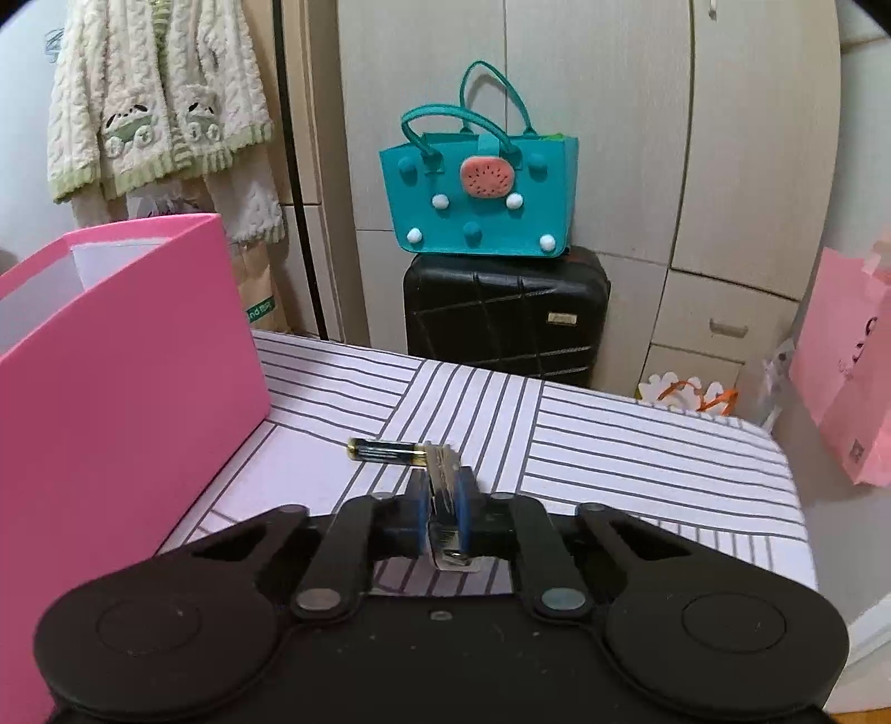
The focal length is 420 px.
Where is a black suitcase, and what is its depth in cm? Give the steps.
Pixel: (530, 318)
Edge pixels: (403, 284), (604, 321)
Span in pixels = √((604 - 403)² + (321 - 284)²) = 204 px
Real span ≈ 35.1 cm
Depth = focal length × real span / span in pixels = 420 × 35.1 / 204 = 72.3 cm
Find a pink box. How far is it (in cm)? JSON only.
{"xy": [131, 375], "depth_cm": 12.5}
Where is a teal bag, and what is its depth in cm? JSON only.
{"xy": [493, 192], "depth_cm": 58.7}
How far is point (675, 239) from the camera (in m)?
0.70
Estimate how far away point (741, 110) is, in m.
0.48
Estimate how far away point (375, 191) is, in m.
0.84
